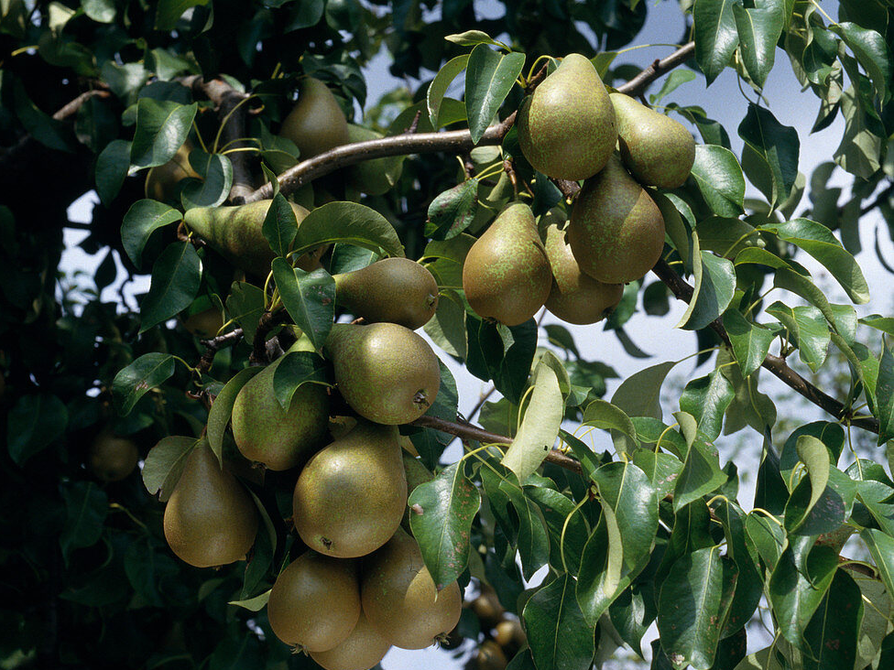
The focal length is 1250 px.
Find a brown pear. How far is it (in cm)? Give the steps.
Position in the image: (352, 492)
Endpoints: (320, 552), (388, 426)
Span in pixels = √((388 − 320)² + (552 − 426)²) = 143 px
Real span ≈ 8.7 cm
Distance = focal length × real span / span in pixels = 1250 × 8.7 / 143 = 76.0 cm
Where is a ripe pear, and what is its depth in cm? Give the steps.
Position in the image: (245, 234)
Endpoints: (184, 214), (319, 260)
Span in pixels = √((319 − 184)² + (260 − 214)²) = 143 px
Real span ≈ 11.0 cm
Distance = focal length × real span / span in pixels = 1250 × 11.0 / 143 = 96.2 cm
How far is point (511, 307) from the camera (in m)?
0.853
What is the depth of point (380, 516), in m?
0.759
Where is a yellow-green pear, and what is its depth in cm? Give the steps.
Position in the image: (615, 227)
Endpoints: (608, 161), (621, 282)
Span in pixels = √((621 − 608)² + (282 − 161)²) = 122 px
Real span ≈ 8.1 cm
Distance = focal length × real span / span in pixels = 1250 × 8.1 / 122 = 83.0 cm
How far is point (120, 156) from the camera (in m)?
1.114
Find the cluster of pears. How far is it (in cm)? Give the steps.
Position in the image: (599, 208)
Endpoints: (520, 322), (629, 99)
Span in pixels = √((629 − 520)² + (322 − 99)²) = 248 px
Real span ≈ 16.7 cm
Distance = focal length × real span / span in pixels = 1250 × 16.7 / 248 = 84.2 cm
